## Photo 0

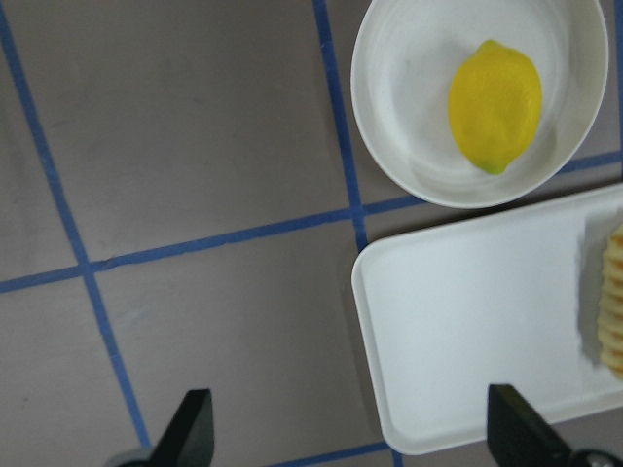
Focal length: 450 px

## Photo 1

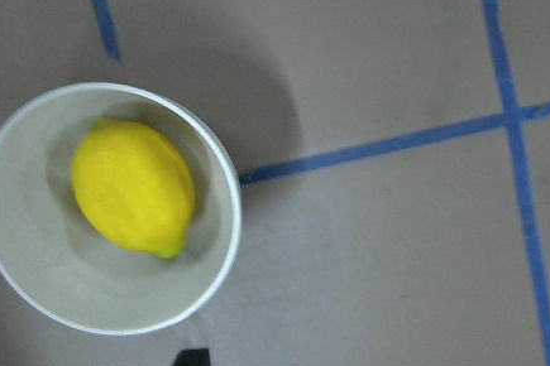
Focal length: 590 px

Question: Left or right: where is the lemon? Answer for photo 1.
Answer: left

